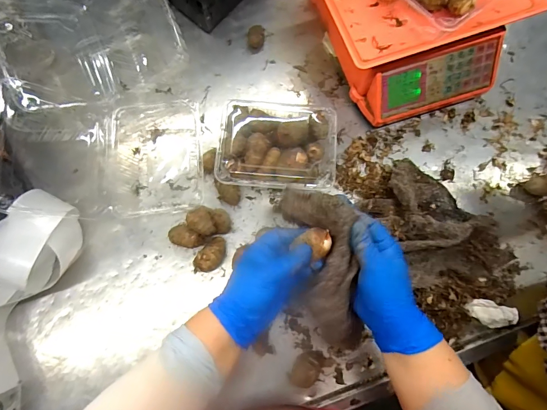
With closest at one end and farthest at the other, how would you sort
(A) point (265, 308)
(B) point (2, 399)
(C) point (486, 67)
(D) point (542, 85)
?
1. (A) point (265, 308)
2. (B) point (2, 399)
3. (C) point (486, 67)
4. (D) point (542, 85)

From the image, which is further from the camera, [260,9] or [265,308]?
[260,9]

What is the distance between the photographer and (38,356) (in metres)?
0.490

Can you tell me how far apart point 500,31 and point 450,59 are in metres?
0.079

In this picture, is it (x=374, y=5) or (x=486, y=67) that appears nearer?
(x=374, y=5)

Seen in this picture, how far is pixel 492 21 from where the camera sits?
488mm

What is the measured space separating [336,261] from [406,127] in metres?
0.321

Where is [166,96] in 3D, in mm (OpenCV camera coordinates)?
(-183, -186, 590)

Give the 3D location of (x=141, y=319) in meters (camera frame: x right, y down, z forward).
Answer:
(-0.194, 0.168, 0.505)

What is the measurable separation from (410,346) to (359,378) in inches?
7.10

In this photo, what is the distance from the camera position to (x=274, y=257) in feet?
1.239

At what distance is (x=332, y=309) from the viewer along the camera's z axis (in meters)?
0.391

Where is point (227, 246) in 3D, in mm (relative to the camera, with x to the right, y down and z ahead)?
(-72, 64, 533)

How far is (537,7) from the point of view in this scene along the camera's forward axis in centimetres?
48.7

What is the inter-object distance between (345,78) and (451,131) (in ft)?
0.652

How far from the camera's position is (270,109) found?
23.26 inches

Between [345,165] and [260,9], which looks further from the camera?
[260,9]

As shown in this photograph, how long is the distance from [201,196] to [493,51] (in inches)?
19.83

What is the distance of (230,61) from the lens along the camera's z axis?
1.990 feet

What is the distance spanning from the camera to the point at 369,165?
555 mm

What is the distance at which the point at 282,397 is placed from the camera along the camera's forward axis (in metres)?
0.480

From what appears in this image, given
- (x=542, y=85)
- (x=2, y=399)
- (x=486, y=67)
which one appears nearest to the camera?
(x=2, y=399)

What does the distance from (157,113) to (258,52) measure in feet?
0.681
